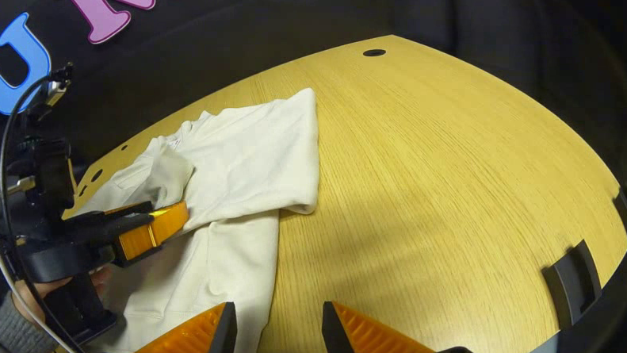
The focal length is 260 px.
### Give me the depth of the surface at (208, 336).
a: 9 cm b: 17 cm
a

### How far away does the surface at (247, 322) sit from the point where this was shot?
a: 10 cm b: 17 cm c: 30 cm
b

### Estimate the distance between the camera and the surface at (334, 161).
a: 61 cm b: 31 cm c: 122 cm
b

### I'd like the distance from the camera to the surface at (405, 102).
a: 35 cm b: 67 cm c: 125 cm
a

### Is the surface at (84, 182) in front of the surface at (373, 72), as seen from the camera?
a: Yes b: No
b

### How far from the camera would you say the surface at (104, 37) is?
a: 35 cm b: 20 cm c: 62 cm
a

